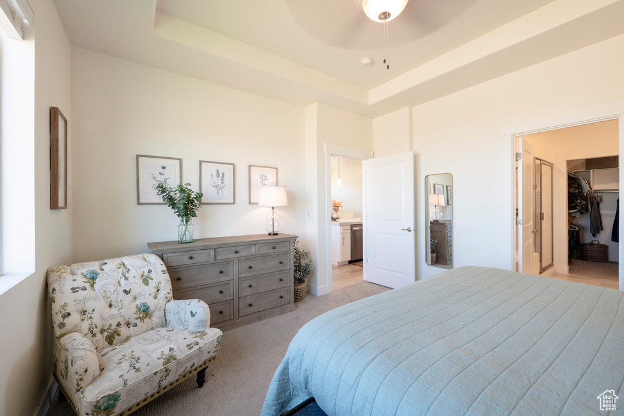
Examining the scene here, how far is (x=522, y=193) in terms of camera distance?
9.50 feet

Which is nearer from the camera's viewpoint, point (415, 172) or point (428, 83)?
point (428, 83)

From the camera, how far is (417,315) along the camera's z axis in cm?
127

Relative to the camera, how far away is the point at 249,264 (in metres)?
2.75

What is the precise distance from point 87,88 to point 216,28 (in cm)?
130

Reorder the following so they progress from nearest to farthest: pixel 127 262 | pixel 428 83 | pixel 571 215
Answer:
pixel 127 262
pixel 428 83
pixel 571 215

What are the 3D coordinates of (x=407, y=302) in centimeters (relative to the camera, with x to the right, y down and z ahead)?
(53, 53, 144)

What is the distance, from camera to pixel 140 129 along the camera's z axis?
2.58 metres

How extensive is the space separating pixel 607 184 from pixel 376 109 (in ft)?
16.2

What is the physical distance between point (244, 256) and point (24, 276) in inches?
62.5

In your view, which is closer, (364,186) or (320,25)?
(320,25)

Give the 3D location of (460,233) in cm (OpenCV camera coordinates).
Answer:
(196, 34, 338)

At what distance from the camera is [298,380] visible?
1.14 m

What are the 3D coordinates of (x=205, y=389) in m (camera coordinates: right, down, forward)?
(-0.74, 1.26, 1.78)

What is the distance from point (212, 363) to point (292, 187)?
2.27m

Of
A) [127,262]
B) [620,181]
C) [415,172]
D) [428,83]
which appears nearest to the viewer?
[127,262]

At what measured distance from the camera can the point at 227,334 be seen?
2.53m

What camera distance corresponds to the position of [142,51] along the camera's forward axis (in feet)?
7.87

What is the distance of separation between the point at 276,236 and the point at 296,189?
3.00 feet

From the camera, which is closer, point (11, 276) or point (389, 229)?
point (11, 276)

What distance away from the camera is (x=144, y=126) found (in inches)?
103

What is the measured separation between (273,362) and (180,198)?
178cm

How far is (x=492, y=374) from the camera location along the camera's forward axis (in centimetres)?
84
